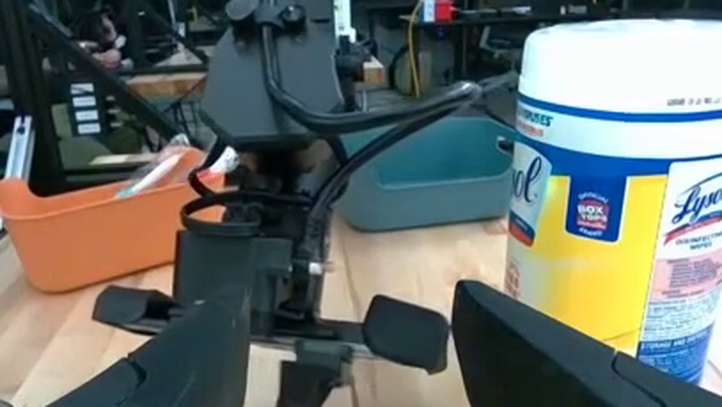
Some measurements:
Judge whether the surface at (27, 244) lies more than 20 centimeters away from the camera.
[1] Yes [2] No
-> [1]
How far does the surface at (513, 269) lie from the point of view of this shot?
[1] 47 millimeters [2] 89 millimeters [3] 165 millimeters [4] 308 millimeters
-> [4]
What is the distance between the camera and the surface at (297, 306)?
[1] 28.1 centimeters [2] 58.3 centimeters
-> [1]
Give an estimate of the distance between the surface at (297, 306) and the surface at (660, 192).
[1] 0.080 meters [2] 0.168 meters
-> [2]
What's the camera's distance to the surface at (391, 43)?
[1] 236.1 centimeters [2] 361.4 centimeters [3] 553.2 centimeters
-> [2]
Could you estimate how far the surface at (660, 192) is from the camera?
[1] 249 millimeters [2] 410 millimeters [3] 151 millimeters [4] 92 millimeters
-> [1]
